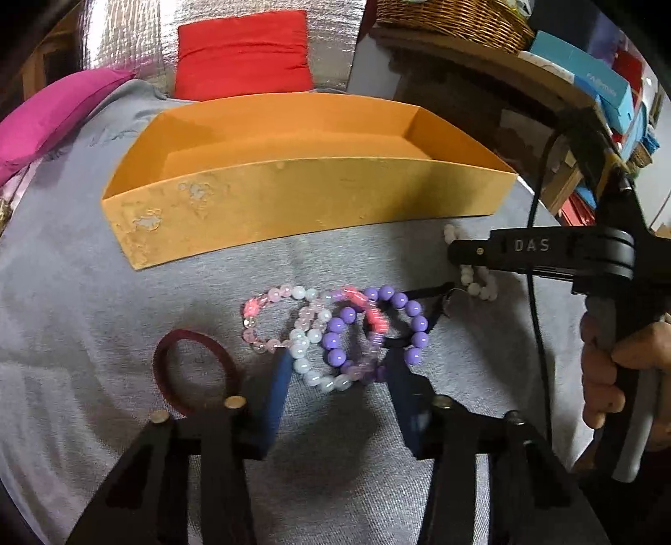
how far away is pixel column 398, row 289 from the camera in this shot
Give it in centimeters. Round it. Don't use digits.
Seventeen centimetres.

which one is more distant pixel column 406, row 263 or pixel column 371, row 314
Pixel column 406, row 263.

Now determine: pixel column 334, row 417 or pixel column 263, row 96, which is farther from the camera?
Pixel column 263, row 96.

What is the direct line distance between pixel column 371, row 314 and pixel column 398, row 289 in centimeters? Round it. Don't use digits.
Four centimetres.

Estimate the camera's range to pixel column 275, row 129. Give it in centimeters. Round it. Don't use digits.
Twenty-eight centimetres.

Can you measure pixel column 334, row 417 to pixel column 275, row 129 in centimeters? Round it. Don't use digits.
Thirty-two centimetres.

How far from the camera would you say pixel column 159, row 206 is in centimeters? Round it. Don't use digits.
Twelve centimetres.

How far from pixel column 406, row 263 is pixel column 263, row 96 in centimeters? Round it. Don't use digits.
Twenty-five centimetres.

